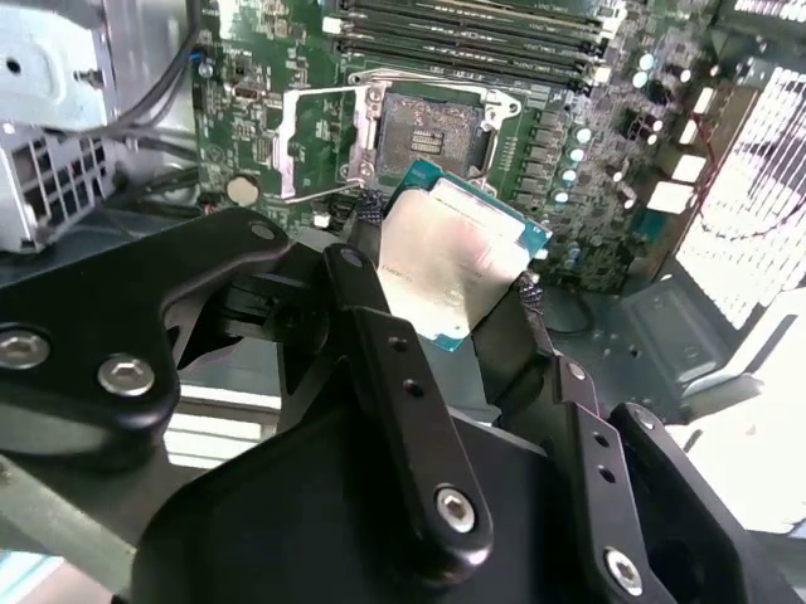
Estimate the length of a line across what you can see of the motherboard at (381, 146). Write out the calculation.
Actual size ≈ 29.3 cm
Edge pixels: (199, 146), (679, 146)
Size in pixels = 679 − 199 = 480 px
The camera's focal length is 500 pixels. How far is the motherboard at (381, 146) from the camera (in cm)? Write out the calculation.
Depth = focal length × actual size / size in pixels = 500 × 29.3 / 480 = 30.5 cm
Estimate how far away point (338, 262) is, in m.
0.106
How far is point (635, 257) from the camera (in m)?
0.326
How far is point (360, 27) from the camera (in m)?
0.270
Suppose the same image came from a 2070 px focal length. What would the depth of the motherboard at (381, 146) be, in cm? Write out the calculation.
Depth = focal length × actual size / size in pixels = 2070 × 29.3 / 480 = 126.4 cm
